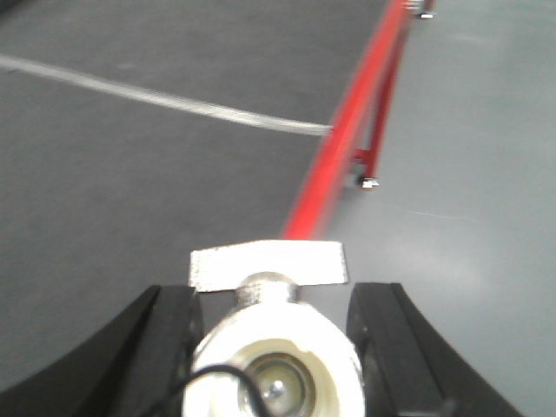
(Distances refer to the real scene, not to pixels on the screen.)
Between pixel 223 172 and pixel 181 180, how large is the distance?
6.3 cm

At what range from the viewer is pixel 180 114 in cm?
73.5

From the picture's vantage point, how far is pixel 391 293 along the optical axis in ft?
0.350

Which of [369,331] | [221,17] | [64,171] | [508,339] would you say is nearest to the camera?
[369,331]

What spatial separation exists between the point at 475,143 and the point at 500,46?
868 mm

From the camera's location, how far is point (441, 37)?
8.664 ft

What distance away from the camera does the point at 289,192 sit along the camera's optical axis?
23.80 inches

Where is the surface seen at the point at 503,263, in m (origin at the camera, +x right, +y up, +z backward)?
(0.939, -0.297, -1.724)

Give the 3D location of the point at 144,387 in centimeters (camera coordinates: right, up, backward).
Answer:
(-2.3, -3.7, -8.0)

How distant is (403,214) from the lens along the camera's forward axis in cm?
188.0

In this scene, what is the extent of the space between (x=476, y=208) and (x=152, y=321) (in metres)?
2.007

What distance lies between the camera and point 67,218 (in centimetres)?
58.5

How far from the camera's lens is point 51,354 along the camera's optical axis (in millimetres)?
452

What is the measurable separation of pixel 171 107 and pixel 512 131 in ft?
6.447

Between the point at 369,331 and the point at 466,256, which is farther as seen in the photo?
the point at 466,256

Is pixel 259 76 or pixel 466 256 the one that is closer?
pixel 259 76

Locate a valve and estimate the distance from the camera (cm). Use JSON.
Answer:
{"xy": [273, 370], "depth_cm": 11.2}

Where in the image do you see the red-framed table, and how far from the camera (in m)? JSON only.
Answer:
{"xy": [343, 157], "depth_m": 0.662}

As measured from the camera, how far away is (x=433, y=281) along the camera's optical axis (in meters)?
1.699
